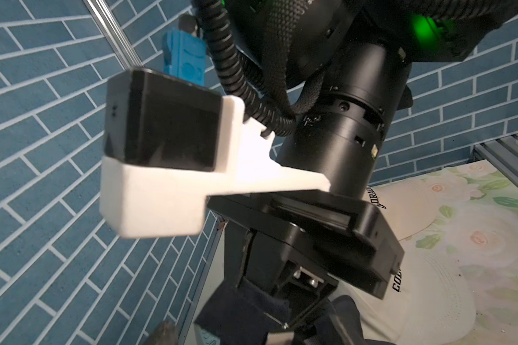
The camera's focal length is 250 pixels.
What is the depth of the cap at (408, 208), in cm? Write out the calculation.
Physical size: about 13.7 cm
Edges: (387, 184), (425, 227)
Size in pixels = sqrt((425 - 387)^2 + (227 - 184)^2) = 57 px
Depth = focal length * physical size / size in pixels = 250 * 13.7 / 57 = 60.1 cm
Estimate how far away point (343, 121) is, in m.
0.13
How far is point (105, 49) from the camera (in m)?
0.59
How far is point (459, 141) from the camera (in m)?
0.63
